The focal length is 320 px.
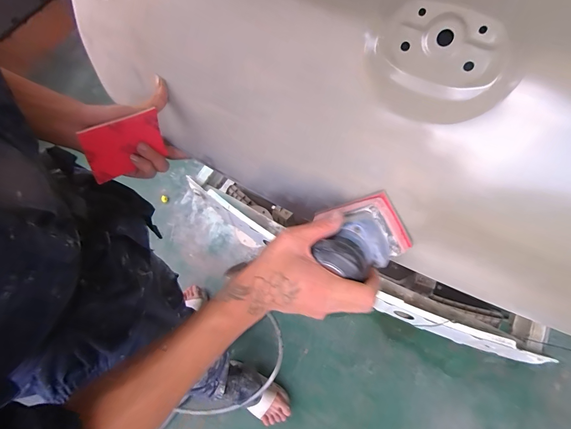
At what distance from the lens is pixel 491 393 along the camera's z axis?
43.45 inches

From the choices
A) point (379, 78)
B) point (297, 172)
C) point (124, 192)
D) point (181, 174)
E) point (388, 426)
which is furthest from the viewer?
point (181, 174)

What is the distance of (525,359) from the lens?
73.8 centimetres

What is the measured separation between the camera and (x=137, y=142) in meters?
0.413

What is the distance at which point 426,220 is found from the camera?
34.1cm

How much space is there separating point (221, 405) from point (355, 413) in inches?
18.24

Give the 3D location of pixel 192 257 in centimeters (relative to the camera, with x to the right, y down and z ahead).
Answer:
(-40.9, 18.9, 138.9)

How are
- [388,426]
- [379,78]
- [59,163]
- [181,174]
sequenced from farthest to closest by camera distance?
[181,174] > [388,426] > [59,163] > [379,78]

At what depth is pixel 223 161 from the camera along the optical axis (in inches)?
17.36

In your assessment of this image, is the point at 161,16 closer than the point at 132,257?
Yes

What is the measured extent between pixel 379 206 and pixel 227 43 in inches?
9.57

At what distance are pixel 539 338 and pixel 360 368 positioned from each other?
606mm

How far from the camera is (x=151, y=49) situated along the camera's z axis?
1.378 ft

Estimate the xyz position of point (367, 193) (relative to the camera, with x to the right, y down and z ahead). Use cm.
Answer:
(9.0, -2.3, 34.5)

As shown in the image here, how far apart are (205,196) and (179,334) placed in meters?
0.673

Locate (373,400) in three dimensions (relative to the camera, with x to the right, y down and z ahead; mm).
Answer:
(312, 657, 1119)

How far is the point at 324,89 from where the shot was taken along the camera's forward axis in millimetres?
321

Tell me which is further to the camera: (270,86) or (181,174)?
(181,174)

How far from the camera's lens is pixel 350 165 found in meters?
0.342

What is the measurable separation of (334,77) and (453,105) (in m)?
0.113

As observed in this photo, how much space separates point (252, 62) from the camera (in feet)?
1.117

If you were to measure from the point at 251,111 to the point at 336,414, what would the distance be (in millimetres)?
1125

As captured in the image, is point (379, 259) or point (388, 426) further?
point (388, 426)
